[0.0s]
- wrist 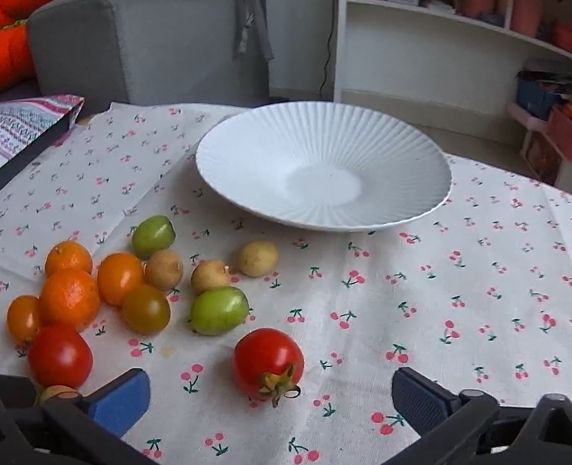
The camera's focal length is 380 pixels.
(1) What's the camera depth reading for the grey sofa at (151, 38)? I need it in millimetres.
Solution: 503 millimetres.
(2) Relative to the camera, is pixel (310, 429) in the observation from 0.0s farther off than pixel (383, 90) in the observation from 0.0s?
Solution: No.
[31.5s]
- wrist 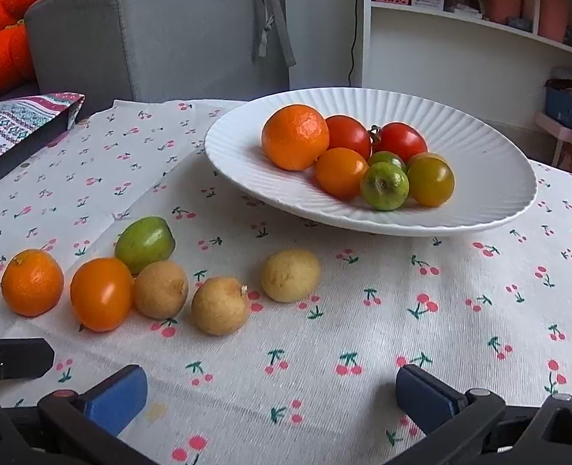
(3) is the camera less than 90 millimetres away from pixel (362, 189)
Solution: No.
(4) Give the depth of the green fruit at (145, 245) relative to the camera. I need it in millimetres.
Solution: 188 millimetres.
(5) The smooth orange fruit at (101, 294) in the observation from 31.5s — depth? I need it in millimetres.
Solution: 154 millimetres.
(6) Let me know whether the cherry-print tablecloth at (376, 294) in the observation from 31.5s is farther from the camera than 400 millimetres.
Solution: No.
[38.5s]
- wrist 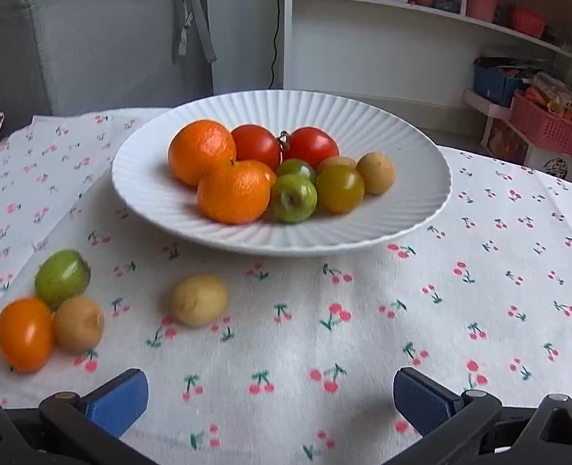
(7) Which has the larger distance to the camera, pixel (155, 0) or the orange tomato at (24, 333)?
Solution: Pixel (155, 0).
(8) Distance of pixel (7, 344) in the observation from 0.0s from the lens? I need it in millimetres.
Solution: 205 millimetres.
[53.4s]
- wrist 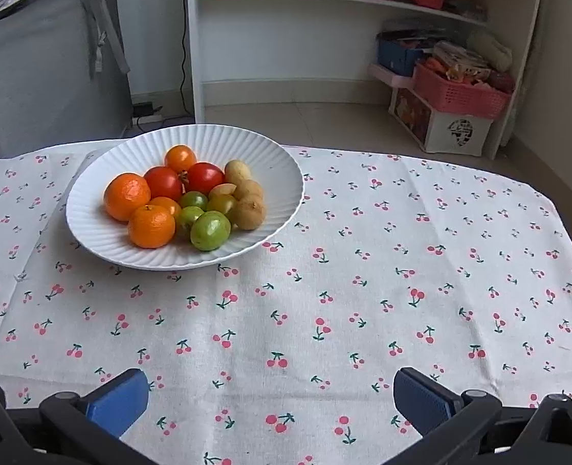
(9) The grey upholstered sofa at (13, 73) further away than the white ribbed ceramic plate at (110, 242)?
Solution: Yes.
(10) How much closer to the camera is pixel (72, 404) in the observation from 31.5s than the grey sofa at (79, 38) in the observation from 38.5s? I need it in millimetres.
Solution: 335 millimetres.
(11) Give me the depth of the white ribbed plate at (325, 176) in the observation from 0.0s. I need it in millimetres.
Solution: 344 millimetres.
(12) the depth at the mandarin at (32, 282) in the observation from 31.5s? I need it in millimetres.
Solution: 161 millimetres.
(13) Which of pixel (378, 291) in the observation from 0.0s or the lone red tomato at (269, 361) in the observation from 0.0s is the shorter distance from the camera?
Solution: The lone red tomato at (269, 361) in the observation from 0.0s.
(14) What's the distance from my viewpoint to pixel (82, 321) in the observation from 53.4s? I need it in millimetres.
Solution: 260 millimetres.
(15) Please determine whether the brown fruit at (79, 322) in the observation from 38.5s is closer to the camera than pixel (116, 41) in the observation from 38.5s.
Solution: Yes.
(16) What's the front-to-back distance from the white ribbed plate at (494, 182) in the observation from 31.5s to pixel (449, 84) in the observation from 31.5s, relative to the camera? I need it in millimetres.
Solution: 922 millimetres.
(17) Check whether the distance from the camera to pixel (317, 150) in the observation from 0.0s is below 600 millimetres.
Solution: Yes.
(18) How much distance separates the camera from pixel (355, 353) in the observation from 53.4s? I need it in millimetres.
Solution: 255 millimetres.
